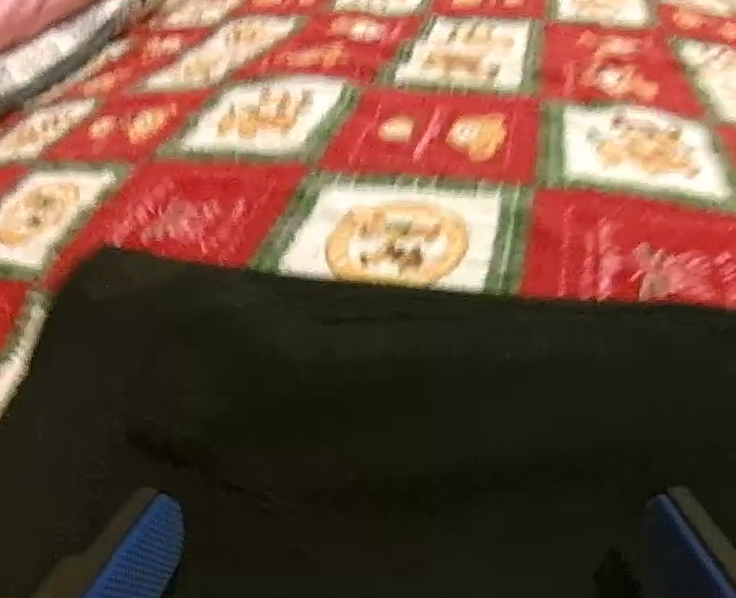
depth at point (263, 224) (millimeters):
227
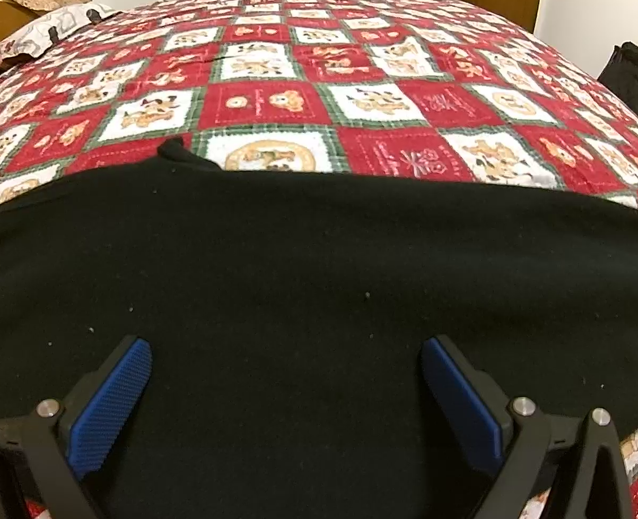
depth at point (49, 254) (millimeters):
116
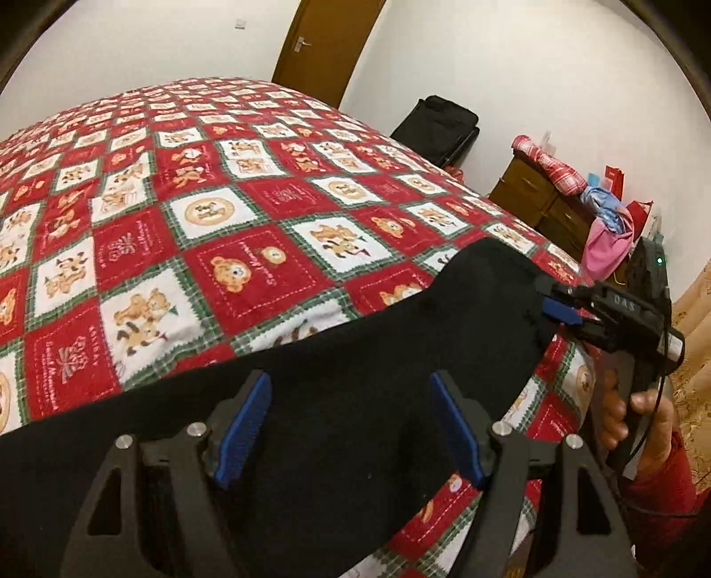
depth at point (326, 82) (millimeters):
1979
